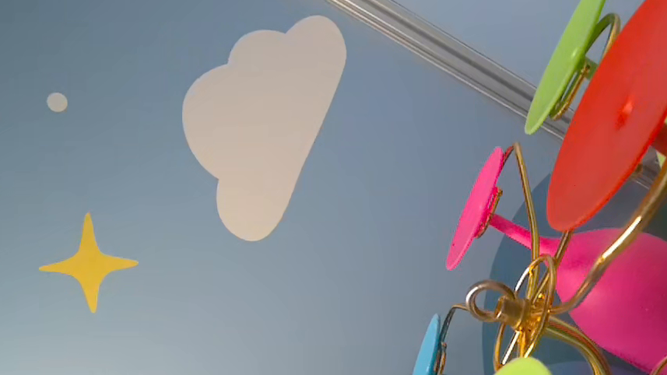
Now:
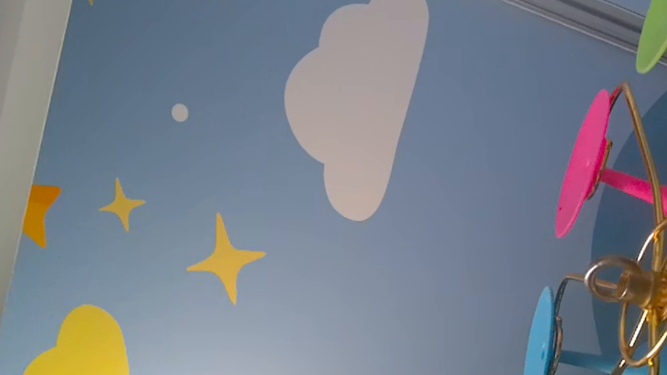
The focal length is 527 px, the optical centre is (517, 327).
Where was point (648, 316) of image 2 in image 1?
[519, 337]
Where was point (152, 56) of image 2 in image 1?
[31, 40]
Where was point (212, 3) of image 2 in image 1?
[110, 0]
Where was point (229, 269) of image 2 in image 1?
[91, 274]
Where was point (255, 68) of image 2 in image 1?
[151, 72]
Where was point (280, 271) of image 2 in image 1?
[153, 283]
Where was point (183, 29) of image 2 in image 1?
[72, 19]
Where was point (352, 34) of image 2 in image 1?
[263, 59]
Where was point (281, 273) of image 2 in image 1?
[154, 285]
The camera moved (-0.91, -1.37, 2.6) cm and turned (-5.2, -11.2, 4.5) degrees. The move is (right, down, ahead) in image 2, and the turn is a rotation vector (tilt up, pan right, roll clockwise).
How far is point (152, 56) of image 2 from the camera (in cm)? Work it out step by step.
In image 1: (31, 40)
Lens distortion: small, but non-square pixels can throw off triangulation
Estimated depth ≈ 67.3 cm
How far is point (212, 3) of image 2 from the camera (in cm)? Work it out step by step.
In image 1: (110, 0)
Lens distortion: small, but non-square pixels can throw off triangulation
Estimated depth ≈ 67.7 cm
